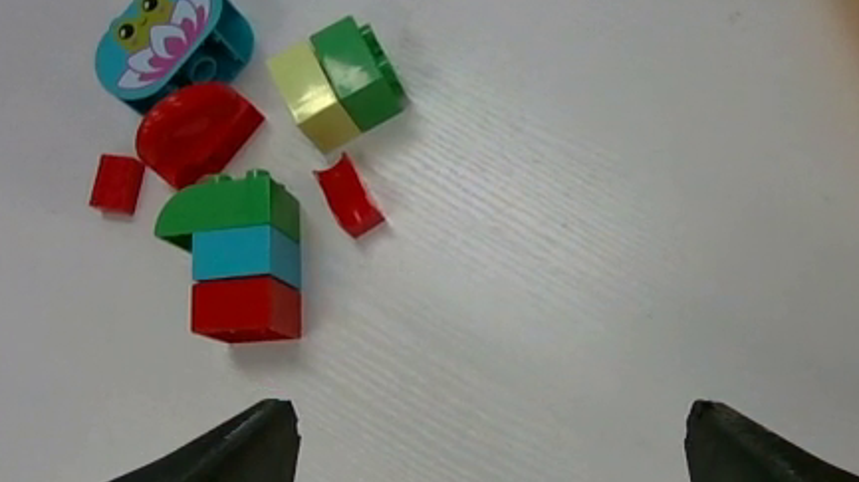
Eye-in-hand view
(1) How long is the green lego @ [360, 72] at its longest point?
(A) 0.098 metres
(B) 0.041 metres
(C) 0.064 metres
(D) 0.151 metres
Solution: B
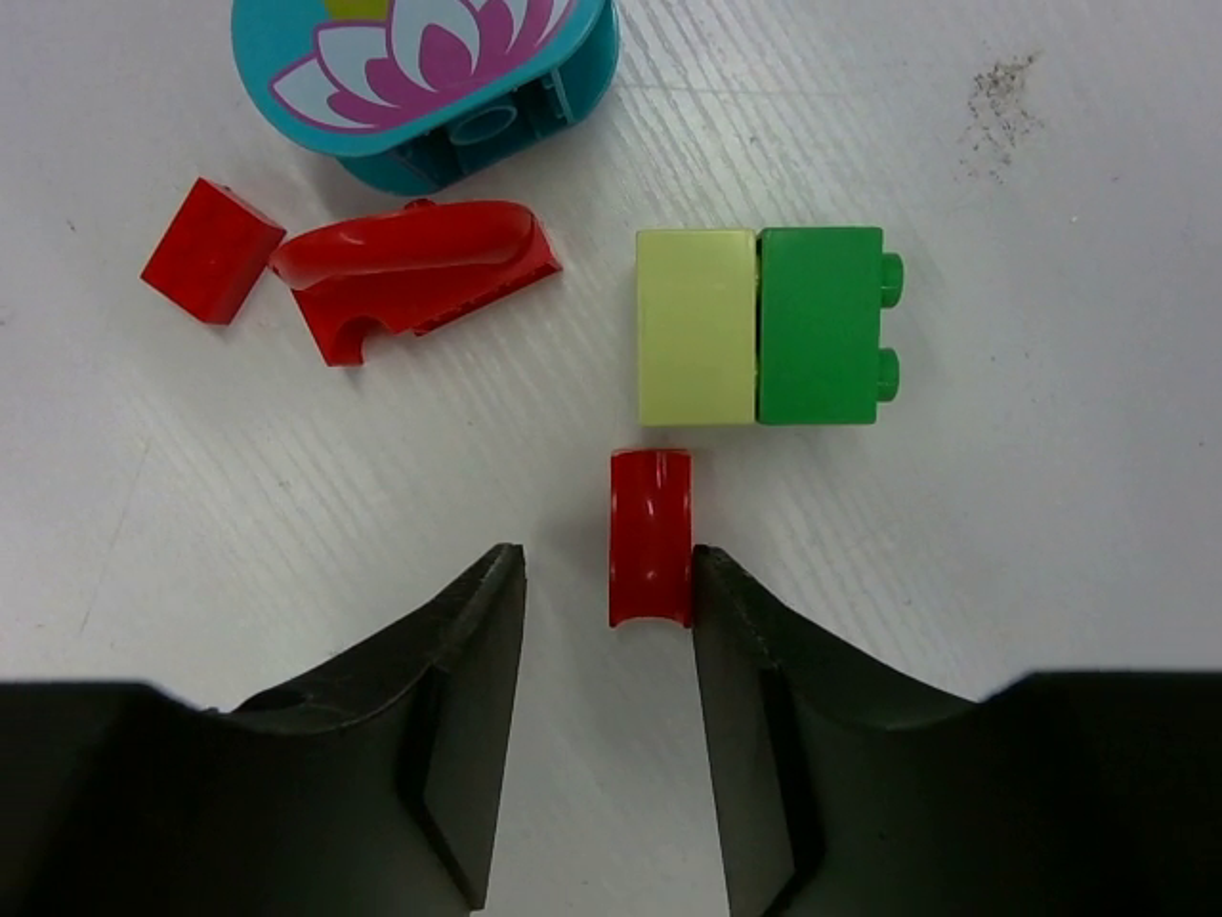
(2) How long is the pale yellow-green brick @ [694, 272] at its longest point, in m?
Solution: 0.031 metres
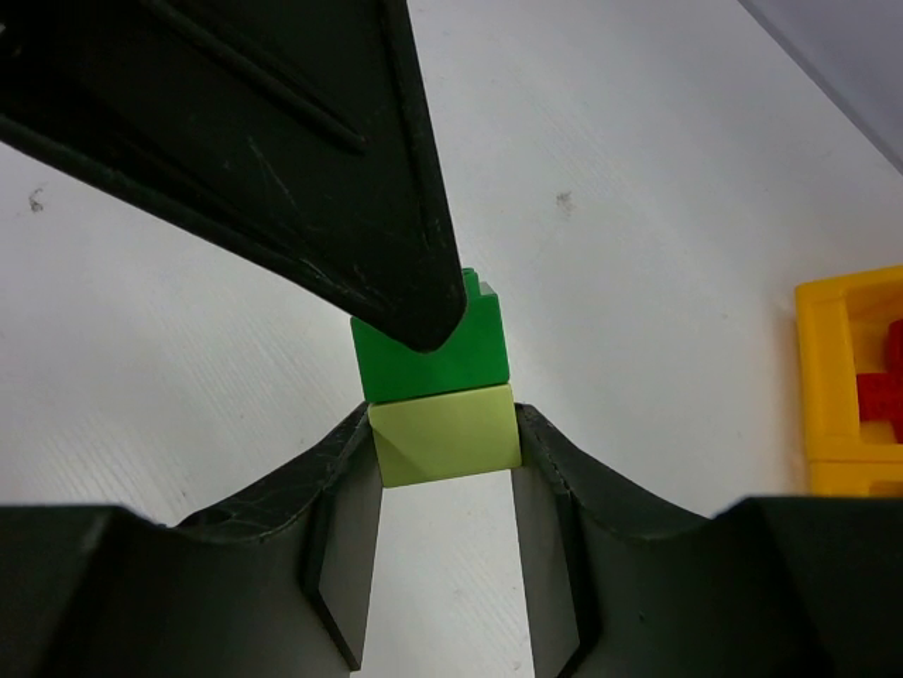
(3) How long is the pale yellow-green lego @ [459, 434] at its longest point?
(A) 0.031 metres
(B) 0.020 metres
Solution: A
